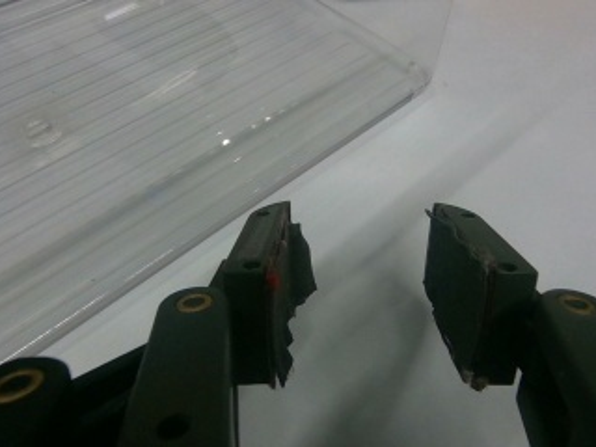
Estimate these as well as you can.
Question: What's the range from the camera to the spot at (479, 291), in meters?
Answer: 0.069 meters

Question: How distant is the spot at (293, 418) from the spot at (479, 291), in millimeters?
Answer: 55 millimeters

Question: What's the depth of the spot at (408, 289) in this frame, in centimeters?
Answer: 11.2 centimeters

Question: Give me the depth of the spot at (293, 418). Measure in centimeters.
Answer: 9.6 centimeters

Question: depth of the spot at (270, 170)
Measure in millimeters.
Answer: 138 millimeters

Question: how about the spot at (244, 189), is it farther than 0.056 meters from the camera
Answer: Yes

